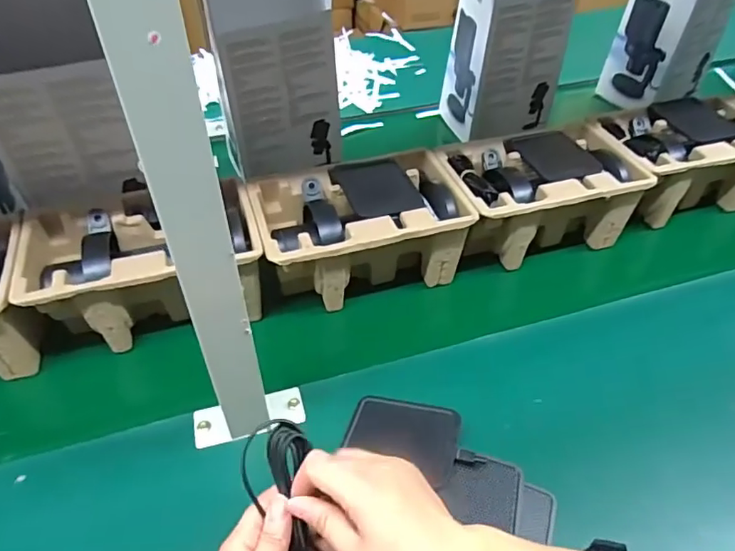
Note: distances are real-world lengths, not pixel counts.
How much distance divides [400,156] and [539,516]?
0.426 m

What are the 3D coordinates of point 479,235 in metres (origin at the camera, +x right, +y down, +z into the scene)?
(0.129, -0.046, 0.616)

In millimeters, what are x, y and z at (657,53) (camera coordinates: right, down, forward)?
(479, -369, 887)

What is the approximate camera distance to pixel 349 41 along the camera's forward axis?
44.44 inches

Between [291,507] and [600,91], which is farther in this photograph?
[600,91]

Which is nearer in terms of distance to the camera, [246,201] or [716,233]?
[246,201]

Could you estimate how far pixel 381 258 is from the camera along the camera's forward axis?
61.8cm

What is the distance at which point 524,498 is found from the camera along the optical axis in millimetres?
442

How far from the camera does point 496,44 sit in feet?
2.469

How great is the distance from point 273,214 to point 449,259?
0.681 ft

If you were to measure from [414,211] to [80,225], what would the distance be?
1.146 ft

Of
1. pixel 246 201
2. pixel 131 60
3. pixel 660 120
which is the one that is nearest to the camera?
pixel 131 60

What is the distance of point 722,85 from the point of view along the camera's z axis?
42.25 inches

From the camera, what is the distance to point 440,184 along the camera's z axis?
60.6 cm

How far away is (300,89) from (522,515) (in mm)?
543

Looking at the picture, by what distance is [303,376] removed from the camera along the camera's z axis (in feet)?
1.889

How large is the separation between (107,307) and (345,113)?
1.847ft

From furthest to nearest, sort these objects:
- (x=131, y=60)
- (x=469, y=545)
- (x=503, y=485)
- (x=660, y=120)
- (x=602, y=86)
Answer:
1. (x=602, y=86)
2. (x=660, y=120)
3. (x=503, y=485)
4. (x=469, y=545)
5. (x=131, y=60)

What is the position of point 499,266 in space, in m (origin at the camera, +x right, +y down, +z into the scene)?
(0.166, -0.011, 0.672)

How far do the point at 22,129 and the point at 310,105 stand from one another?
0.328m

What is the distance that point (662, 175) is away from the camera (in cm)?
65.0

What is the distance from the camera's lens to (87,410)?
22.12 inches

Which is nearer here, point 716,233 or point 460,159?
point 460,159
